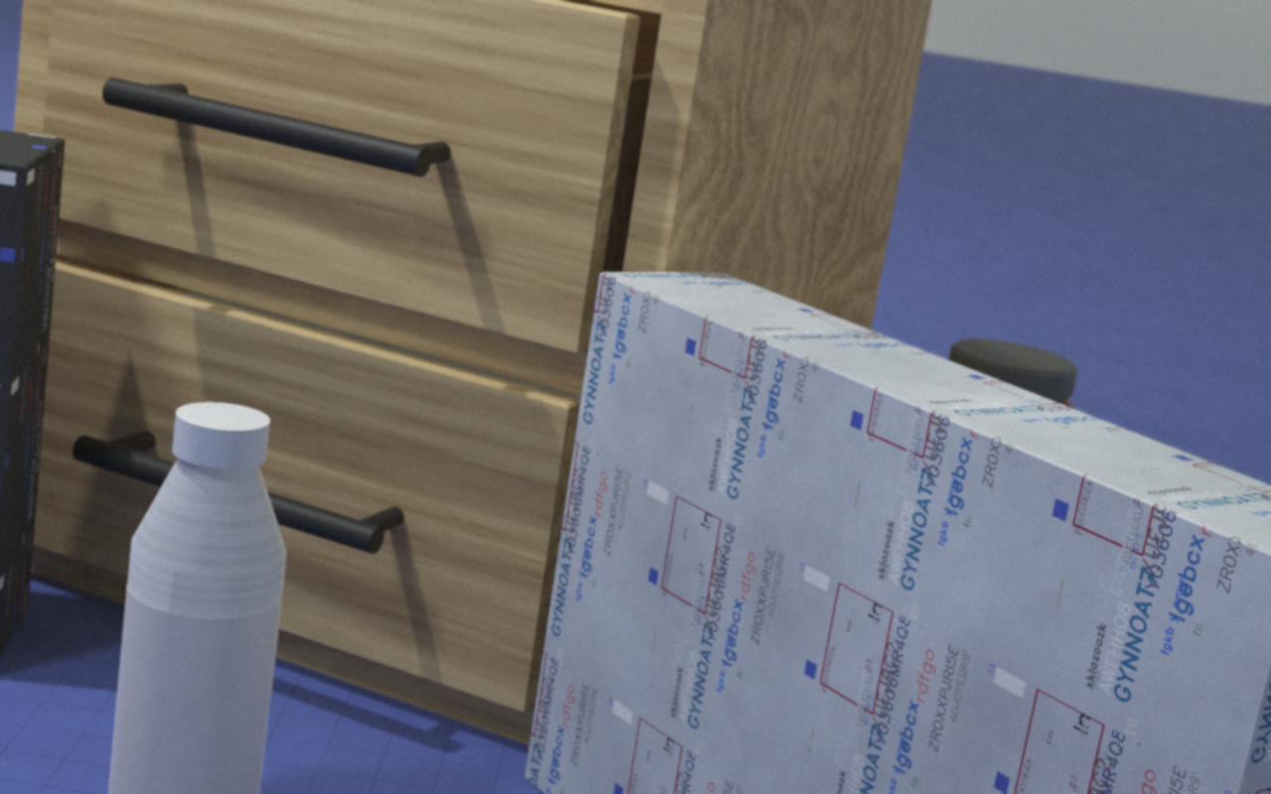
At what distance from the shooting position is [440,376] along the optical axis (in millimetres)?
773

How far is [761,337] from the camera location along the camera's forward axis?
0.653m

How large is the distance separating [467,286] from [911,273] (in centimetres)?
125.9

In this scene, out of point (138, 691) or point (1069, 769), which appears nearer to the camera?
point (1069, 769)

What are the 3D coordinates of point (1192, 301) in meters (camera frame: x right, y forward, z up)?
(0.572, 2.064, 0.098)

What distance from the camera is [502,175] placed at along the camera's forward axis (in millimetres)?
747

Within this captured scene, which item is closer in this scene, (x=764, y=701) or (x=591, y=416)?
(x=764, y=701)

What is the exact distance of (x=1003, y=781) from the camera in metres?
0.575

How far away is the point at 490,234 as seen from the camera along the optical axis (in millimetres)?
753

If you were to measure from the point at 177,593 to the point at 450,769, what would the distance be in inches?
6.55

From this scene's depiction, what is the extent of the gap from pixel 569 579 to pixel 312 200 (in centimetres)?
18.1

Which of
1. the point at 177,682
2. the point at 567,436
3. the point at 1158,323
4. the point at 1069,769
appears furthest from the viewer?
the point at 1158,323

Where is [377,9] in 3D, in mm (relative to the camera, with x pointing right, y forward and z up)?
(-97, 757, 146)

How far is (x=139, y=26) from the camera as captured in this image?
0.805 meters

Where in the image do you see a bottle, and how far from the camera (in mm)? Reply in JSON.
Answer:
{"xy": [202, 615], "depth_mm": 644}

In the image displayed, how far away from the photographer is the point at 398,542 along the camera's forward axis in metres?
0.794

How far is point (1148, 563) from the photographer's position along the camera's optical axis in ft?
1.746

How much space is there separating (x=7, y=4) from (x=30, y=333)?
2451mm
